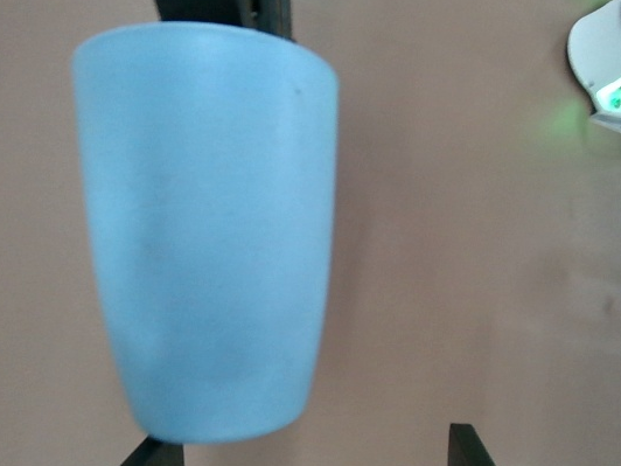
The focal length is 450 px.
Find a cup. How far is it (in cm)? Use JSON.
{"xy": [208, 119], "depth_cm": 11.0}
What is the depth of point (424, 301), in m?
0.544
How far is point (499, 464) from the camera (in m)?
0.542
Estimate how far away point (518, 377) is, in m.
0.566
